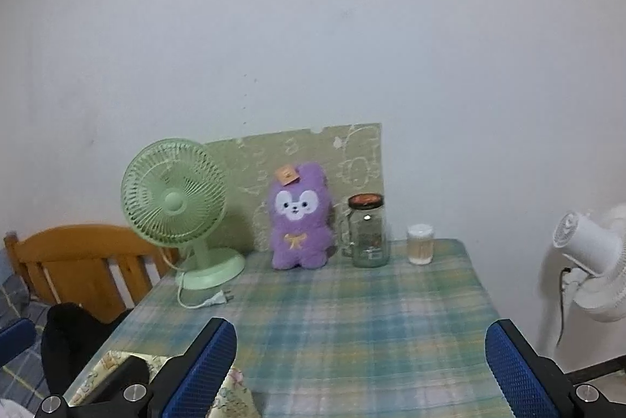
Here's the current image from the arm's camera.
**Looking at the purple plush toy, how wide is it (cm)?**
12.3

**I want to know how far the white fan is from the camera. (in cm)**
57.8

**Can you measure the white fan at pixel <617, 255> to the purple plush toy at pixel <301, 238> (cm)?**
69.8

